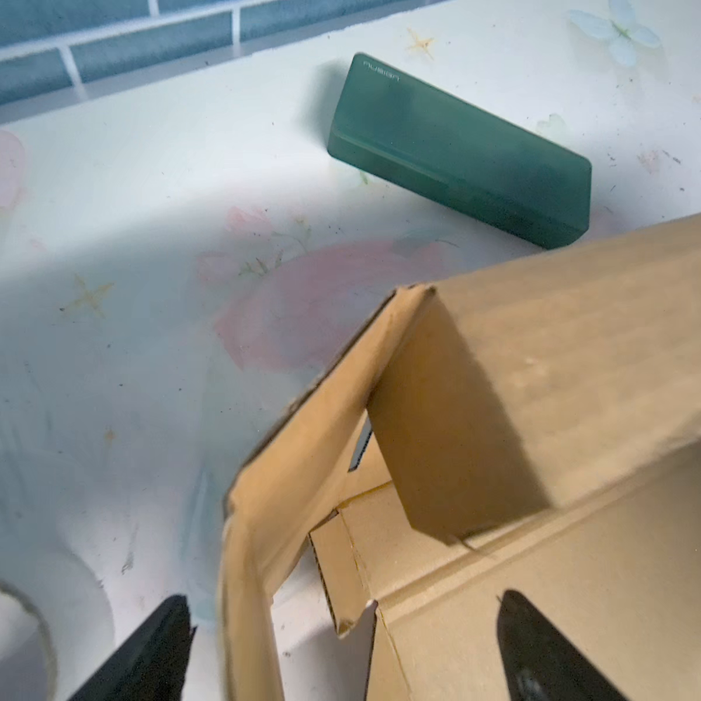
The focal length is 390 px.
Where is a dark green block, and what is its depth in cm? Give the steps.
Position in the image: (411, 135)
Edges: (339, 100), (588, 217)
Size in pixels = sqrt((588 - 339)^2 + (217 - 100)^2) = 275 px
Real size ≈ 19.8 cm
Distance from the camera = focal length * real size / size in pixels = 390 * 19.8 / 275 = 28.1 cm
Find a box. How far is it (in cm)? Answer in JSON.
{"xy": [544, 378], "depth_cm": 8.0}
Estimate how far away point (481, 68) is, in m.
0.349
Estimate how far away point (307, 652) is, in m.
0.197
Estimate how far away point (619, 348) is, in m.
0.086
